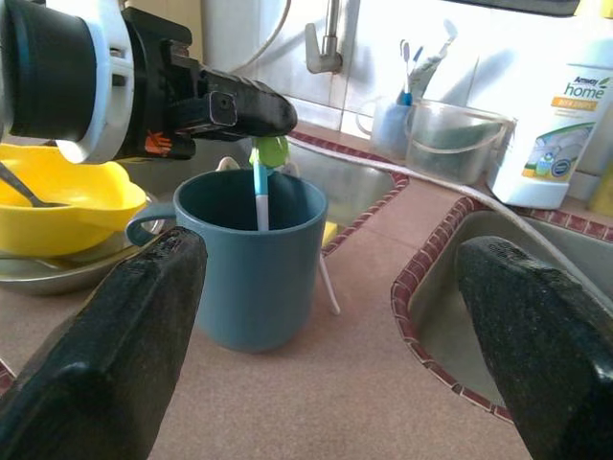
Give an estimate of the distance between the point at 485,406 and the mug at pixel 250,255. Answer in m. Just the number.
0.163
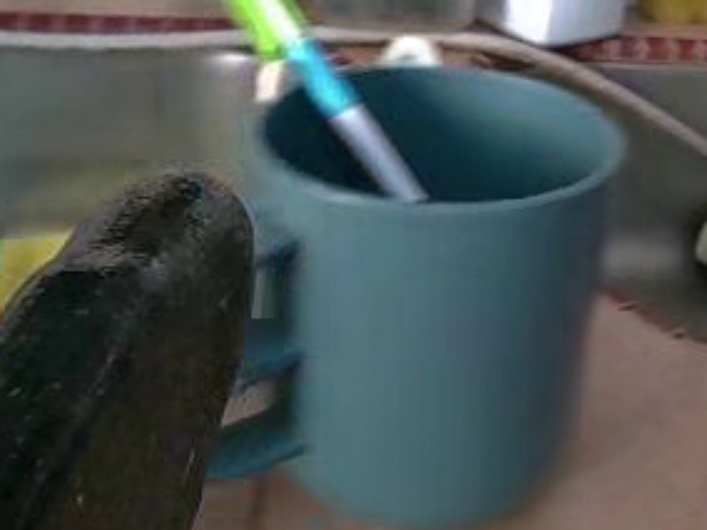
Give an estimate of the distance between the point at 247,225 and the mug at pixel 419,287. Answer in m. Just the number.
0.100
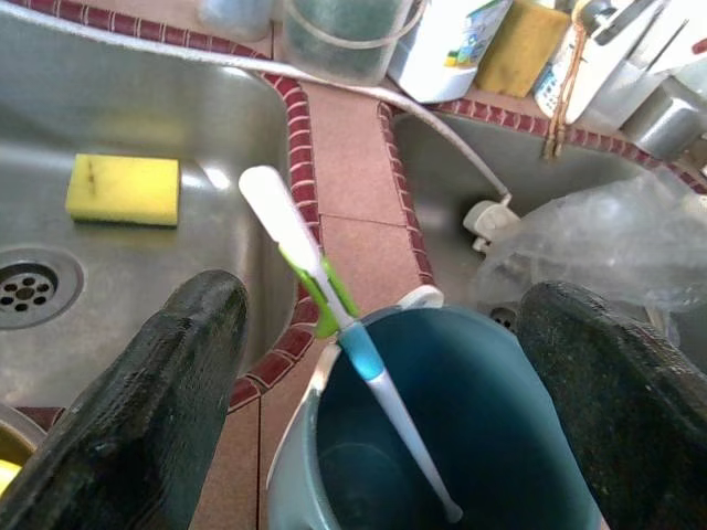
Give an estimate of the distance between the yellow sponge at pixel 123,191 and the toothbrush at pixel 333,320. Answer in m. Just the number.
0.385
